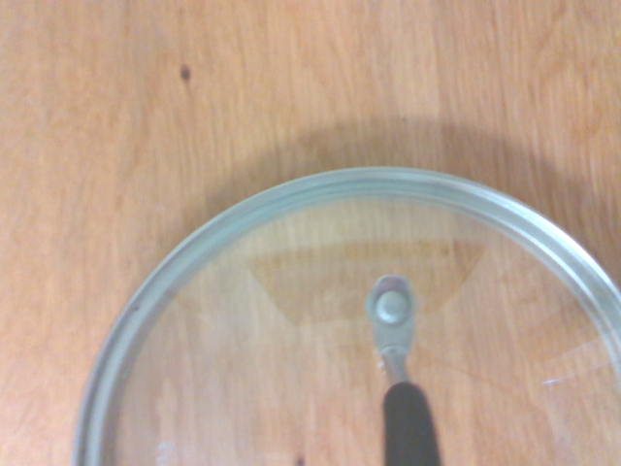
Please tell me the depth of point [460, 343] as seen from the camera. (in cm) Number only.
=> 18.0
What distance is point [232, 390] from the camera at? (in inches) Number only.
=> 7.0
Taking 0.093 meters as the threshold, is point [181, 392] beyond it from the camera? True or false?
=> True
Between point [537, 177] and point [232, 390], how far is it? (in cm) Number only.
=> 11.4
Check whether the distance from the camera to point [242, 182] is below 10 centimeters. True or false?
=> False
